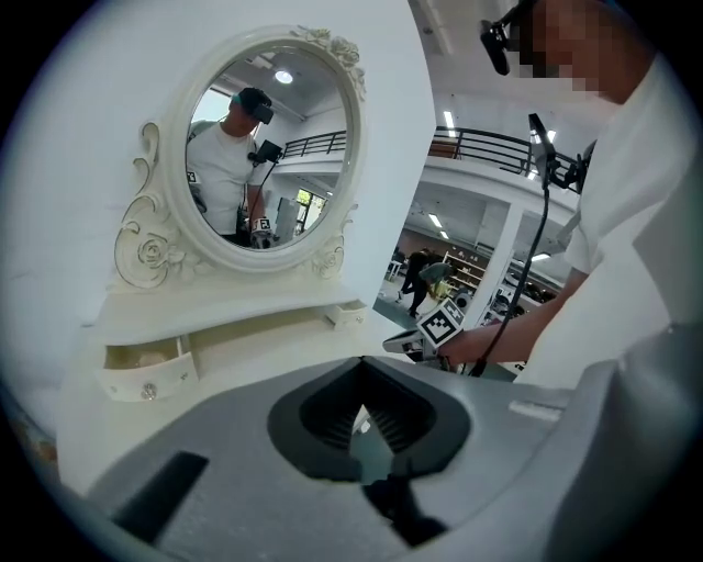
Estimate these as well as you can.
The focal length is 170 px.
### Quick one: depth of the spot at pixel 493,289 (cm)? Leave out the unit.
246.3

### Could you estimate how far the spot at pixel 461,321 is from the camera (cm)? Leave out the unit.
30.1

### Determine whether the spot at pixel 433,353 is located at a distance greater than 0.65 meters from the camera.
no

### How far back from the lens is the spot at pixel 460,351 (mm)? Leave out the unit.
284

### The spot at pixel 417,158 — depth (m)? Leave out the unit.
0.955

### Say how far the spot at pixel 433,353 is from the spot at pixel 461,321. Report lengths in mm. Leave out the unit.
90

